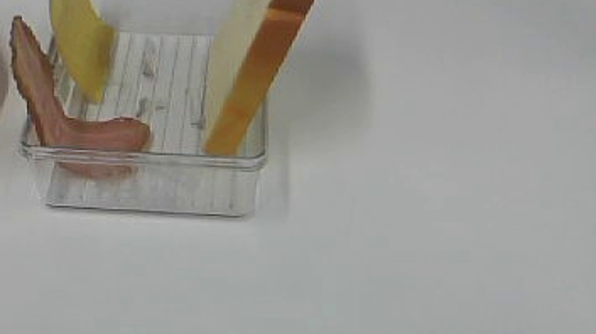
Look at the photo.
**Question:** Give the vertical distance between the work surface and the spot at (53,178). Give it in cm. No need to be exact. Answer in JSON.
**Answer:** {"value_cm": 2}

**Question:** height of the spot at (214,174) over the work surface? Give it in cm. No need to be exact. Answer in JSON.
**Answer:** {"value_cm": 3}

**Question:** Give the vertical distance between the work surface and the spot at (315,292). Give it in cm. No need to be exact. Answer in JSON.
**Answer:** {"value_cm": 0}

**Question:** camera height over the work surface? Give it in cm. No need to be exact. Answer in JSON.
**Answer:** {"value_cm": 35}

